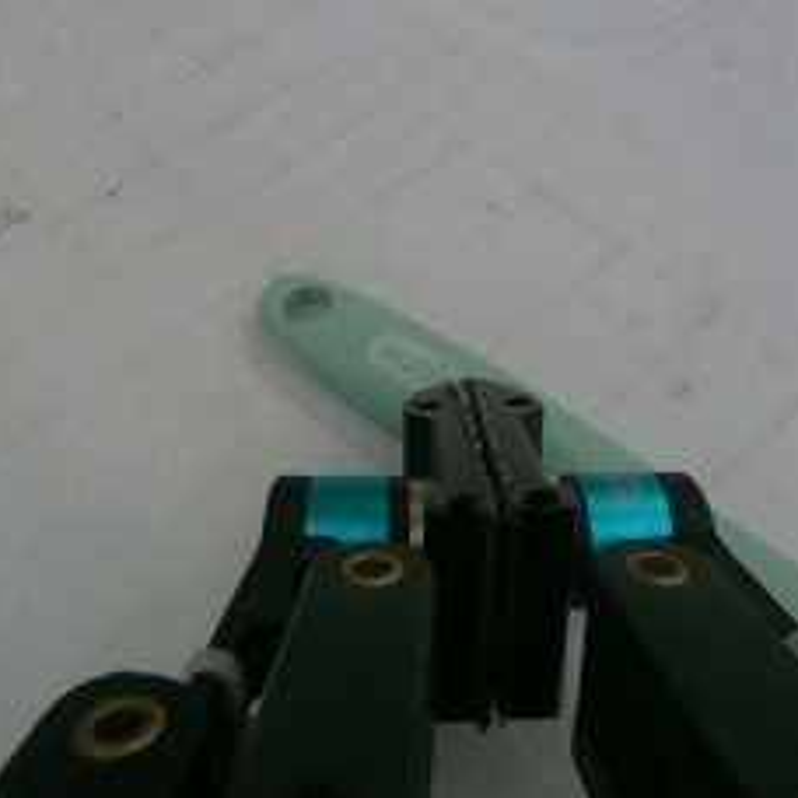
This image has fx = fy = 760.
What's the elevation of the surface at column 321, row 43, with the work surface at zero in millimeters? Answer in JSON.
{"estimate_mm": 0}
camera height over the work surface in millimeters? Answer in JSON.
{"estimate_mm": 101}
